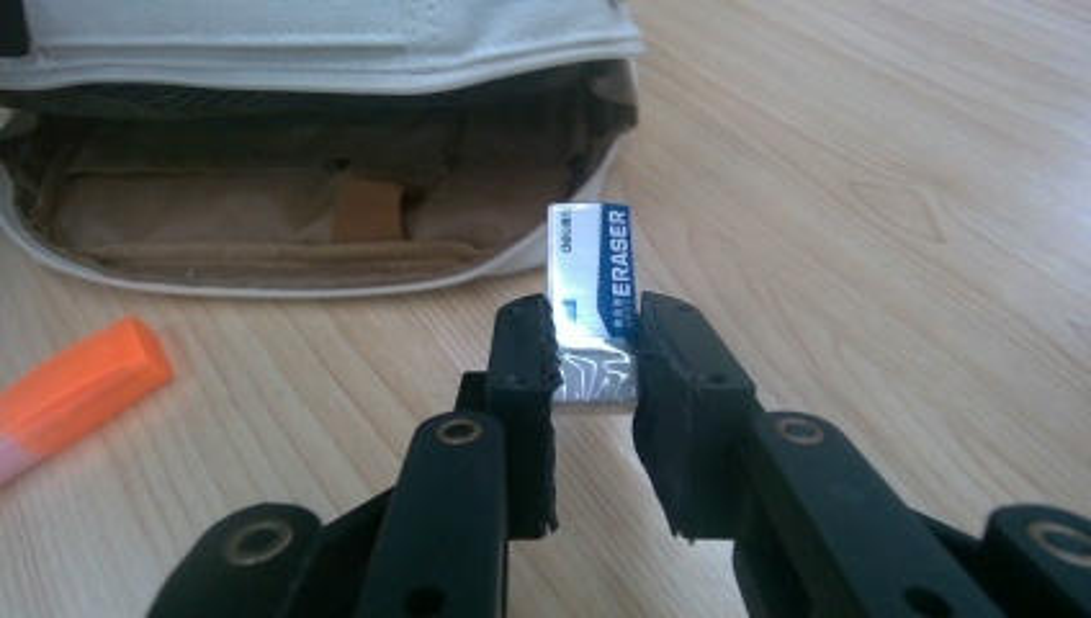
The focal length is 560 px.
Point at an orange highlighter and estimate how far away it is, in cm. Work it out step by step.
Pixel: (93, 379)
Endpoints: (47, 361), (90, 428)
Size in the image = sqrt((90 - 47)**2 + (428 - 361)**2) = 80 px
Physical size ~ 2.3 cm
Distance from the camera = focal length * physical size / size in the image = 560 * 2.3 / 80 = 16.1 cm
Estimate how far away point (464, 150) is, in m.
0.196
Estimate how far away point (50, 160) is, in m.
0.211
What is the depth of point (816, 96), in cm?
20.3
